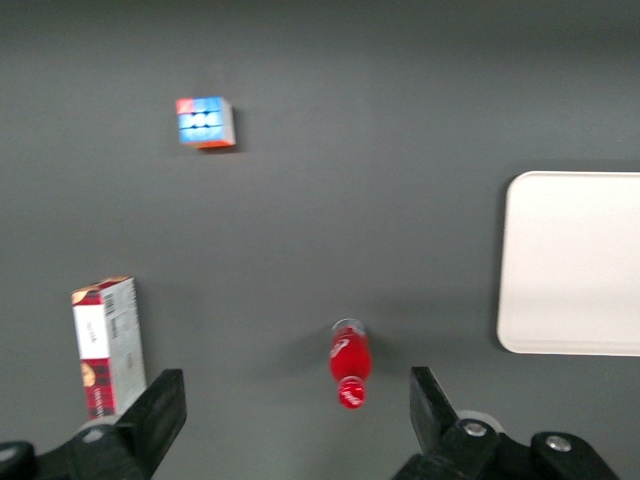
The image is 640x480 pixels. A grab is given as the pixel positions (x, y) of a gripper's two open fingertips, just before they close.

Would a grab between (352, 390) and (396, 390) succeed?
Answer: No

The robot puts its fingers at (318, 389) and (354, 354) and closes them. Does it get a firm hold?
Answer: No

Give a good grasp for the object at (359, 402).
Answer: [[329, 386], [373, 383]]

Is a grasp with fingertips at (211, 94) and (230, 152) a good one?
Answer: Yes

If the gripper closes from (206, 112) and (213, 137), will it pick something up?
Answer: No

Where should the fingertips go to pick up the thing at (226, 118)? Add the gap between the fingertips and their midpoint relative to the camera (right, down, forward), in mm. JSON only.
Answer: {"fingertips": [[202, 93], [217, 156]], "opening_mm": 86, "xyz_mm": [-156, -165, 532]}

